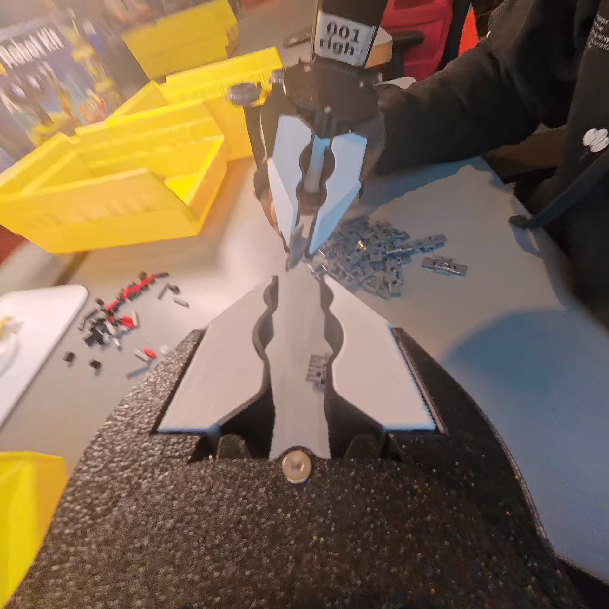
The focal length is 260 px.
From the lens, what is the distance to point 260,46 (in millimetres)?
732

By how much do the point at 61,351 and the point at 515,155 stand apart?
697mm

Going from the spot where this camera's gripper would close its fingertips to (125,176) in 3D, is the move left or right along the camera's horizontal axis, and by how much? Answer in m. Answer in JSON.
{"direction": "left", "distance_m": 0.200}

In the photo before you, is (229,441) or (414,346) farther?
(414,346)

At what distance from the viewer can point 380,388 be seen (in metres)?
0.073

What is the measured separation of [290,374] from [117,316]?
0.233 metres

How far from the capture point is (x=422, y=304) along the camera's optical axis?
0.232 m

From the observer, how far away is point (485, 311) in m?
0.217

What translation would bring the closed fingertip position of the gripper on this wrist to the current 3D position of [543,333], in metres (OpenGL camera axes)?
(0.184, -0.037, -0.044)

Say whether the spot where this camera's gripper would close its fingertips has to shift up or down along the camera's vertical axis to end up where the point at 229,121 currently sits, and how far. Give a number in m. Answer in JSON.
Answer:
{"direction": "up", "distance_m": 0.291}

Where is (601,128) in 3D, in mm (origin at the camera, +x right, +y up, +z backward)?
(217, 129, -187)

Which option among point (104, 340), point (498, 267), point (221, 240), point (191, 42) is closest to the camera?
point (498, 267)

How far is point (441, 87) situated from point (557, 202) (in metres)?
0.186

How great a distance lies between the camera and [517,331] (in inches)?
7.93

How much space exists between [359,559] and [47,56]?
74.1cm

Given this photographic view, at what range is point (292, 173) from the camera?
0.550ft

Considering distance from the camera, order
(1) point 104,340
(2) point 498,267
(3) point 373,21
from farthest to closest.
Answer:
(1) point 104,340, (2) point 498,267, (3) point 373,21

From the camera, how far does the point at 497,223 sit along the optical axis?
26.7cm

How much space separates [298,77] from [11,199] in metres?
0.384

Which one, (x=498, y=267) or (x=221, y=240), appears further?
(x=221, y=240)

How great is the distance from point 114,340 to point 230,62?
1.910ft

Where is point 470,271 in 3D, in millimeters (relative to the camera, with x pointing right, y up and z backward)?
(157, 32, -242)

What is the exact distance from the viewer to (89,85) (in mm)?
484

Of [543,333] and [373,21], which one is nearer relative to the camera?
[373,21]

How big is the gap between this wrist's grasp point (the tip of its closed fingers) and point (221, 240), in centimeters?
24.1

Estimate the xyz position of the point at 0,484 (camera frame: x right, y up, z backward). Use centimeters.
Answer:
(-19.1, -11.3, -16.1)

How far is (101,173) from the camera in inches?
19.42
